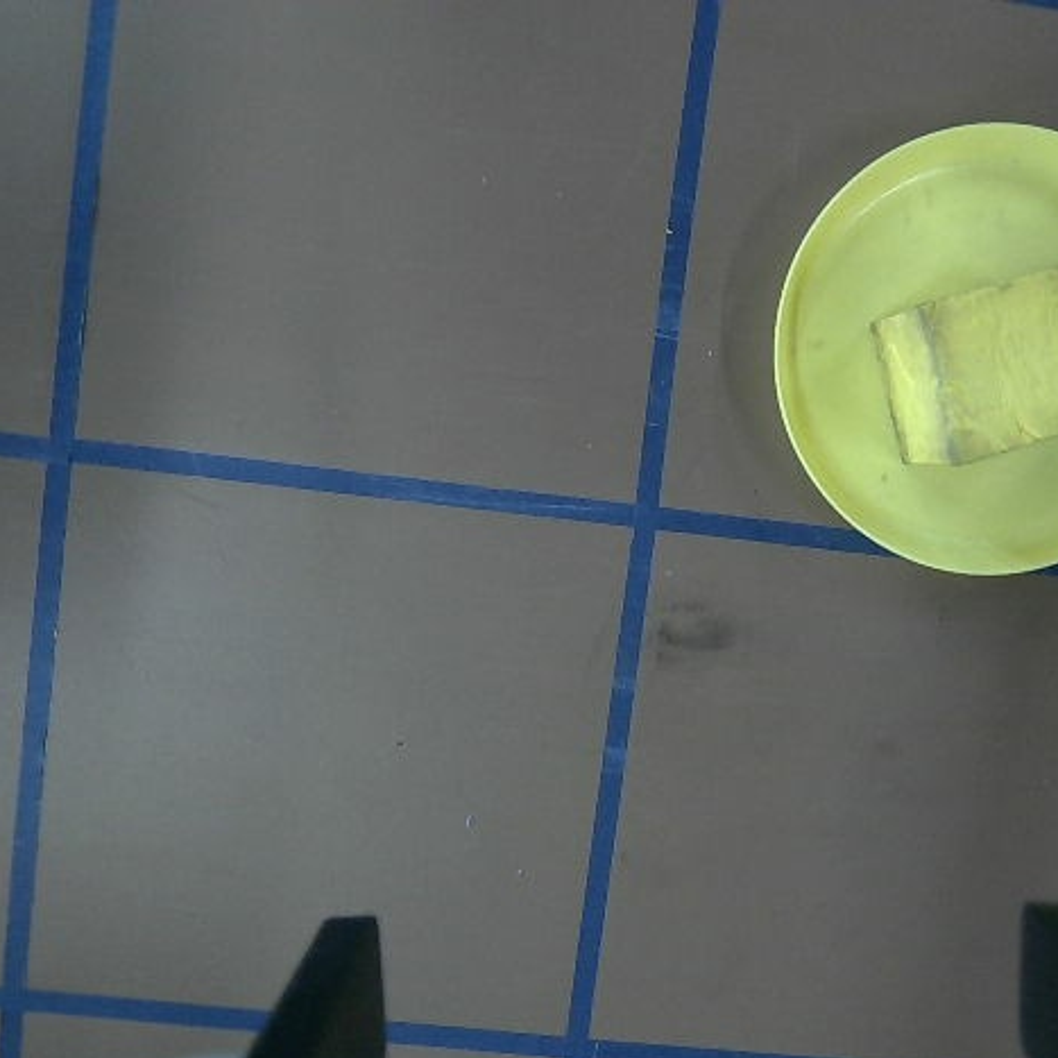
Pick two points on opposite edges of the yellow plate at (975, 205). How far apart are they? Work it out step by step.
True span ≈ 18.2 cm
Edge pixels: (992, 125), (992, 572)
Apparent span = 572 - 125 = 447 px
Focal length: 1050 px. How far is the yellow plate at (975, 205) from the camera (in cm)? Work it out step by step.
Depth = focal length · true span / apparent span = 1050 · 18.2 / 447 = 42.8 cm
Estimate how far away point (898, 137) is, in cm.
43.8
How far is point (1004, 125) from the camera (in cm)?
42.2
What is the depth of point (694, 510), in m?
0.447
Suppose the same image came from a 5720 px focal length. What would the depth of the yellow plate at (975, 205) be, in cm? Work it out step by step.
Depth = focal length · true span / apparent span = 5720 · 18.2 / 447 = 232.9 cm
